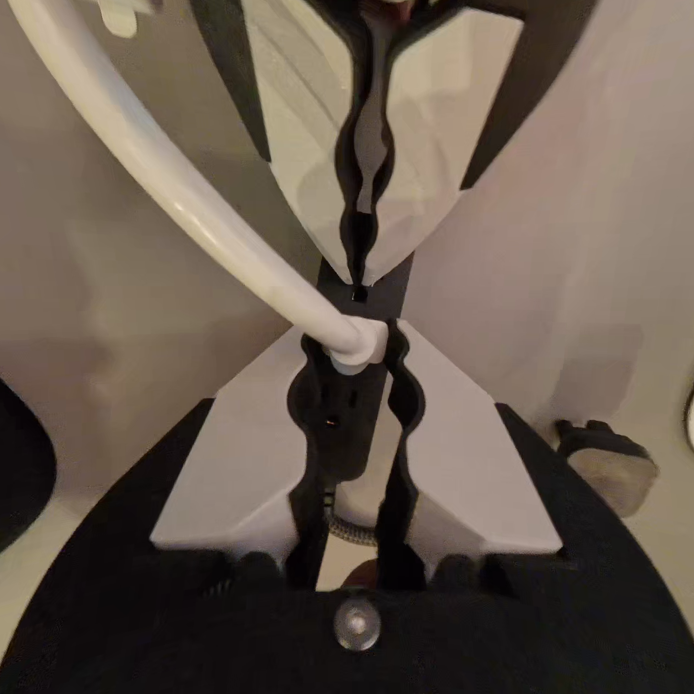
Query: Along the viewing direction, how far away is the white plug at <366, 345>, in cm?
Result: Depth: 11.0 cm.
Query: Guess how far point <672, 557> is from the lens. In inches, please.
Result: About 7.9 in.
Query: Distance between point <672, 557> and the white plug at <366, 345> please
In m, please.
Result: My estimate is 0.224 m.
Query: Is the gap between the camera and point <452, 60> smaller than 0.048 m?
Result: no
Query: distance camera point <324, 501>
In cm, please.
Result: Its depth is about 18.9 cm.
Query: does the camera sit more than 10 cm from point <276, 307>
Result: no
